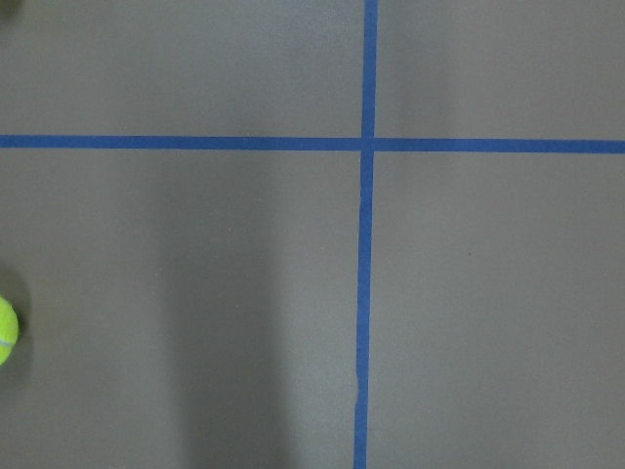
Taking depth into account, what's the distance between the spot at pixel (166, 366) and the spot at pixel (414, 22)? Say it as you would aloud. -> Thirty-three centimetres
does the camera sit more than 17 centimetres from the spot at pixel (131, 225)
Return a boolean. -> True
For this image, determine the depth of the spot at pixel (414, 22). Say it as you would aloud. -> Thirty-four centimetres
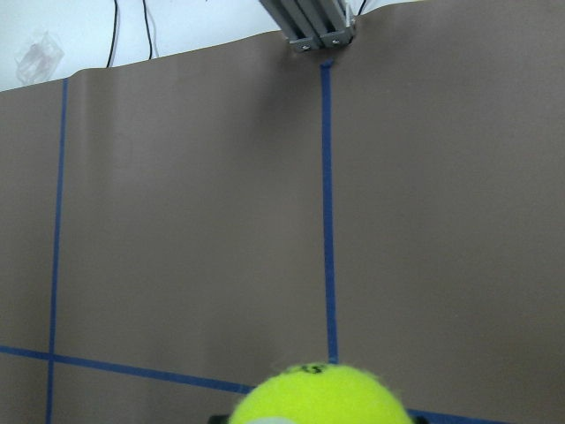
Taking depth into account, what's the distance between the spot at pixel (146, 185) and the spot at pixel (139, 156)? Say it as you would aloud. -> Four centimetres
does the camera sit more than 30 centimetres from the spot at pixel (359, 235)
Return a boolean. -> True
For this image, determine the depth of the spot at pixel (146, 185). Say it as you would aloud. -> Fifty-four centimetres
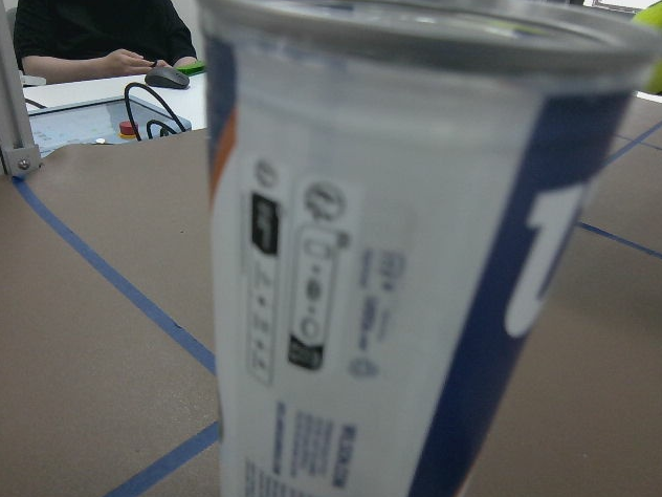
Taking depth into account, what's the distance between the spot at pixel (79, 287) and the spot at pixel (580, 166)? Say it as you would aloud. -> Thirty-four centimetres
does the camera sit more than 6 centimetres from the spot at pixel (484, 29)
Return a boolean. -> True
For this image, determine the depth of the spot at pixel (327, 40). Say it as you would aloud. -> Seven centimetres
